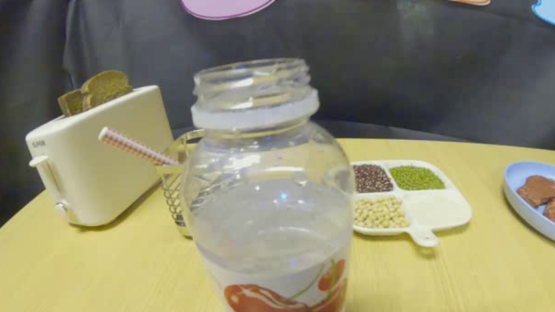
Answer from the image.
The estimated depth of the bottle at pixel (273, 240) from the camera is 0.086 m.
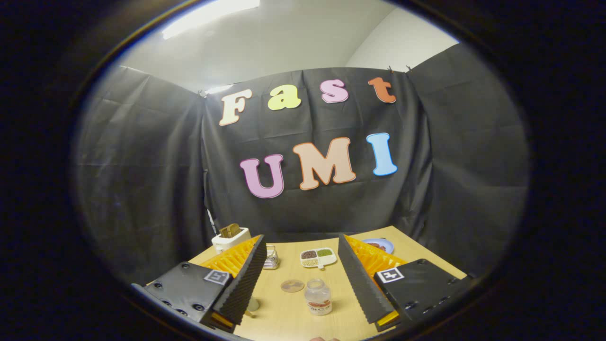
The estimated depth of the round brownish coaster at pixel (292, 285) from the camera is 0.405 m.
